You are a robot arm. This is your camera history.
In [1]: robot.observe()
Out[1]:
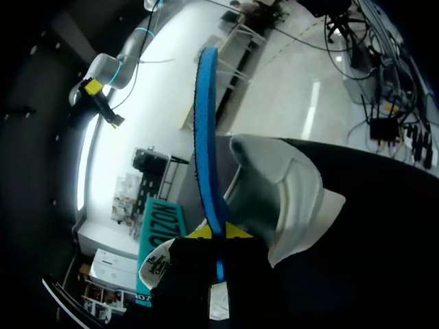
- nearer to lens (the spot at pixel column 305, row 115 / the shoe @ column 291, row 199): the shoe @ column 291, row 199
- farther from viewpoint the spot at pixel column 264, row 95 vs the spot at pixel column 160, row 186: the spot at pixel column 160, row 186
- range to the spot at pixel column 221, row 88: 2.88 m
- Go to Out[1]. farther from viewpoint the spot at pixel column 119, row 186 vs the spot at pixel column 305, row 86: the spot at pixel column 119, row 186
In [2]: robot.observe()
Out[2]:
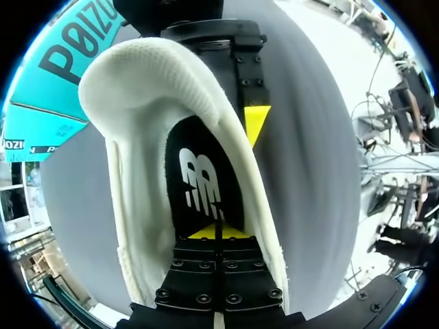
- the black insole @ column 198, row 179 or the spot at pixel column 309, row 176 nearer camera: the black insole @ column 198, row 179
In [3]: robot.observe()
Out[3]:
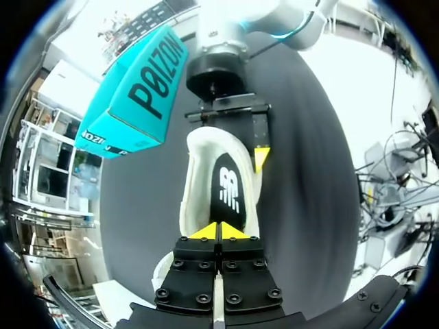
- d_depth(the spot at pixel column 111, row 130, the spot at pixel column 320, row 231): 0.06 m
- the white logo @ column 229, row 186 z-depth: 0.19 m
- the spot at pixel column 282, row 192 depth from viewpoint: 0.20 m
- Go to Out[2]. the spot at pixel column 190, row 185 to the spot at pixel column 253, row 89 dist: 0.09 m
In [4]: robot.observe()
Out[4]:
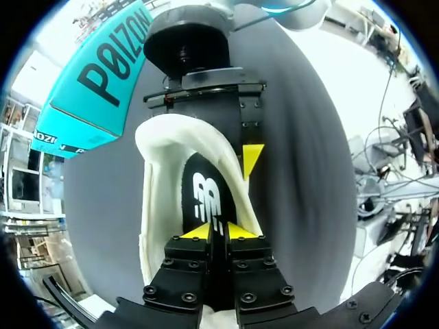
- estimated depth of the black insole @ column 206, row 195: 0.13 m
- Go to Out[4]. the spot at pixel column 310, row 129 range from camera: 0.17 m
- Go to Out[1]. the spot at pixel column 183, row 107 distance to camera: 2.66 m
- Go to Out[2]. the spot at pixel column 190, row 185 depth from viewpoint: 0.11 m
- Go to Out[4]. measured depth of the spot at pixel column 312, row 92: 0.17 m
